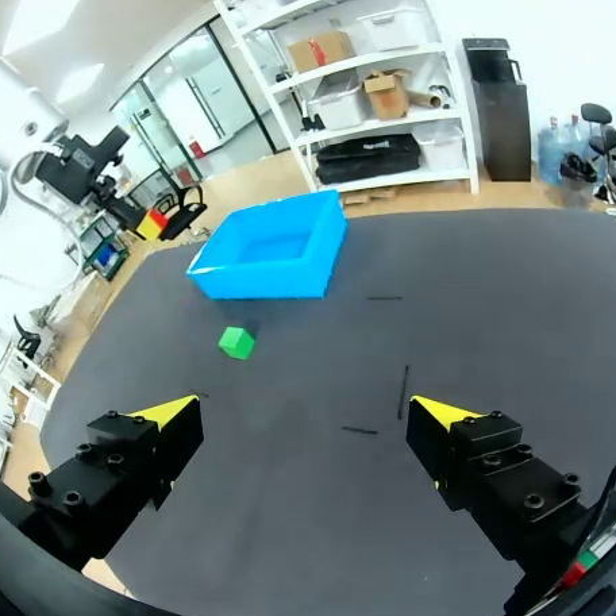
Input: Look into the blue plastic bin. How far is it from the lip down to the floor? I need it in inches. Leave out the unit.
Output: 2.8
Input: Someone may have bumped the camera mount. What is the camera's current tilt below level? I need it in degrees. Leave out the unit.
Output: 44
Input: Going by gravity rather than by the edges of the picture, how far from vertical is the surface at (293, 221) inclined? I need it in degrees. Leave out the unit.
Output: 4
